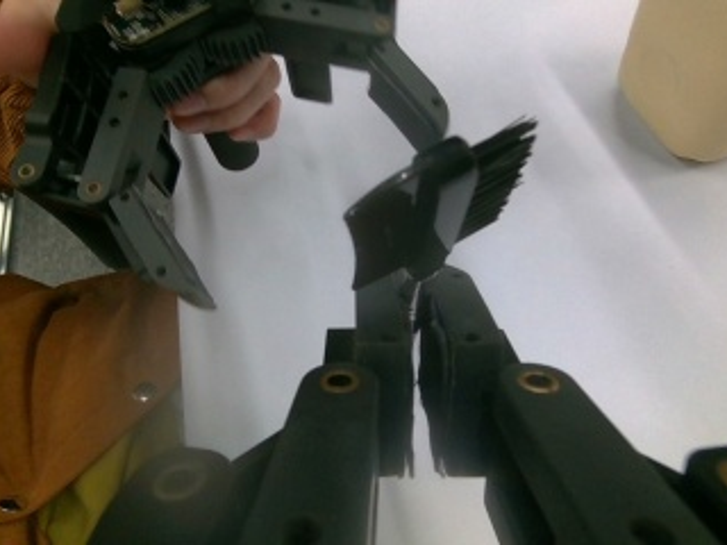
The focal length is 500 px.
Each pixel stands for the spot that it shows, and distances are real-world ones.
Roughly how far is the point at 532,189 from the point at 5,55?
10.03 inches

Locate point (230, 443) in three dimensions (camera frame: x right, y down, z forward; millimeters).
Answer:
(-70, 90, 260)

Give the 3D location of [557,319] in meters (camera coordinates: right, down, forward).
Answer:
(0.099, 0.024, 0.251)

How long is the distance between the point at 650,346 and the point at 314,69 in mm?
199

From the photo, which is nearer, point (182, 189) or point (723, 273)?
point (723, 273)

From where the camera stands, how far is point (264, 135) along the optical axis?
0.234 meters

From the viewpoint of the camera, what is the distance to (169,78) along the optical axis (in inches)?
6.66

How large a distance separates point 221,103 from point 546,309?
0.601 feet

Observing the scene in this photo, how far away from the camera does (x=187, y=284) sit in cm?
14.3

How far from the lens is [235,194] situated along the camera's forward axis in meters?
0.331

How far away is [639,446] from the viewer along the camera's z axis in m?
0.219

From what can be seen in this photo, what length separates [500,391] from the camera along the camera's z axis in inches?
2.71

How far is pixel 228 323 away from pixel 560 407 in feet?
0.820

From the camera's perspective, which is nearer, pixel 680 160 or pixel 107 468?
pixel 680 160

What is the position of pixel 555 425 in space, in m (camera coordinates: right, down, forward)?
(0.024, 0.019, 0.060)

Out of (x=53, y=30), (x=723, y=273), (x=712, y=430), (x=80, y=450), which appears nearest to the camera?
(x=53, y=30)

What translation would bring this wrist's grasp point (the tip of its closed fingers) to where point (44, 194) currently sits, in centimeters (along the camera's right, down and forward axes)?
(-11.0, -3.1, 4.3)

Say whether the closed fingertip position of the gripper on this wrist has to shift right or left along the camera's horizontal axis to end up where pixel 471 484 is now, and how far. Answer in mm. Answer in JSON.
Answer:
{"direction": "right", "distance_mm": 41}

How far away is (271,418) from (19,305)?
27.2cm

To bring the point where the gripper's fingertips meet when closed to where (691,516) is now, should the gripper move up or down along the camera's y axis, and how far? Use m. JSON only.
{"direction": "down", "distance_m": 0.017}

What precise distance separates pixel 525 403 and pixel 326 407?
1.04 inches

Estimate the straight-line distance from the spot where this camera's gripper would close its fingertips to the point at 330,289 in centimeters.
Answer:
17.5

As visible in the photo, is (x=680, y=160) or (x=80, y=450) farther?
(x=80, y=450)

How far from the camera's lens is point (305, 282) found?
29.1 centimetres

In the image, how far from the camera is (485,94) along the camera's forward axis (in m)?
0.320

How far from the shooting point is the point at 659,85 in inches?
9.95

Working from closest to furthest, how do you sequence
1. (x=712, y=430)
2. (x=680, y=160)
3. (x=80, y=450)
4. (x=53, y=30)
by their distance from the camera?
(x=53, y=30) → (x=712, y=430) → (x=680, y=160) → (x=80, y=450)
